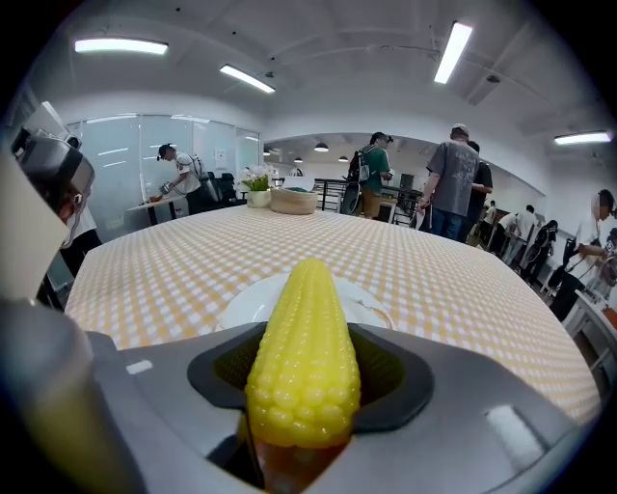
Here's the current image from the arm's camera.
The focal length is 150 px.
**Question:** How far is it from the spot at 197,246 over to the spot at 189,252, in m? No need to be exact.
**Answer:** 0.03

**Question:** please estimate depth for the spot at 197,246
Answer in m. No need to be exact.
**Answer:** 0.26

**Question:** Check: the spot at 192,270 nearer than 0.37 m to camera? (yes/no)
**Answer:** yes

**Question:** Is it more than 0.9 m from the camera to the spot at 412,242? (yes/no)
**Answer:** no

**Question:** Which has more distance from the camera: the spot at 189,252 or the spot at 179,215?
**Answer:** spot at 179,215

